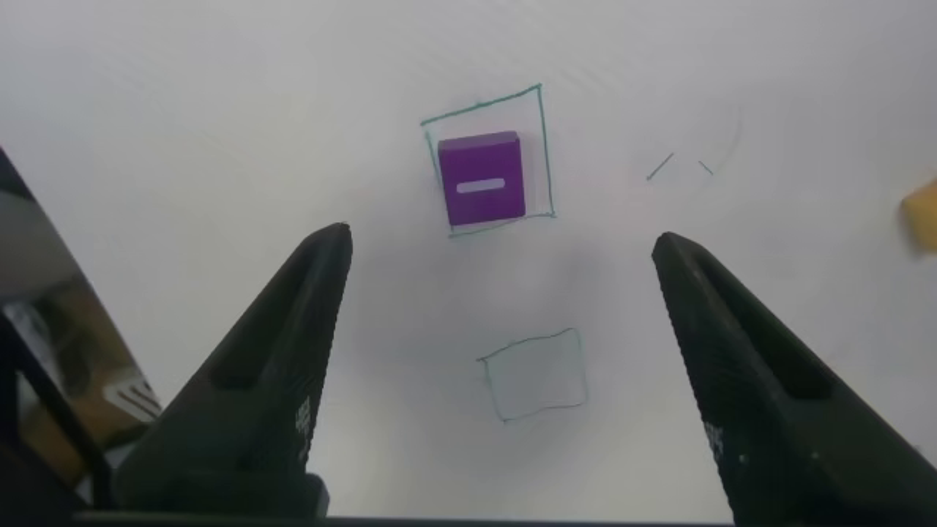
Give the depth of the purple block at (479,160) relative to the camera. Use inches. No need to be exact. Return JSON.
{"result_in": 7}

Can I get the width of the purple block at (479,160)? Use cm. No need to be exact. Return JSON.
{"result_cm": 3}

